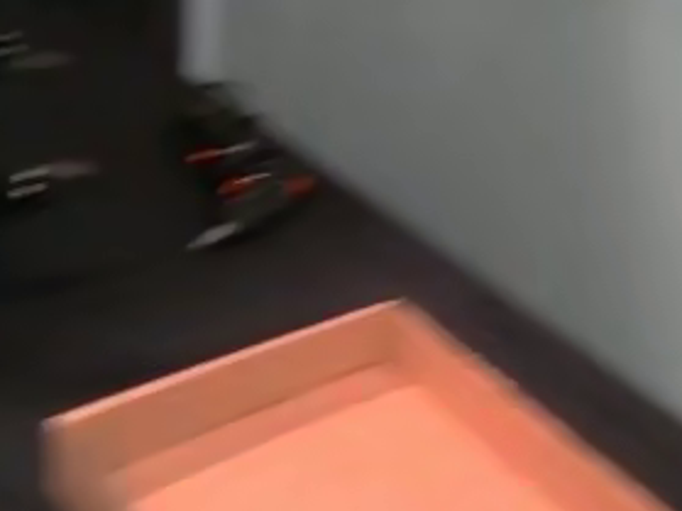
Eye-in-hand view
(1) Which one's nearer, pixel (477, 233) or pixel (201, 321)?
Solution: Pixel (201, 321)
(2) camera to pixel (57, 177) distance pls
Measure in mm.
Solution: Around 469 mm
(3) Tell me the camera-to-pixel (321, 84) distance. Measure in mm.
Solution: Around 1087 mm
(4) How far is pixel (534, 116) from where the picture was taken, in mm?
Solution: Around 884 mm
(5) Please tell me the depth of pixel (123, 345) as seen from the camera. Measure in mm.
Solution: Around 506 mm
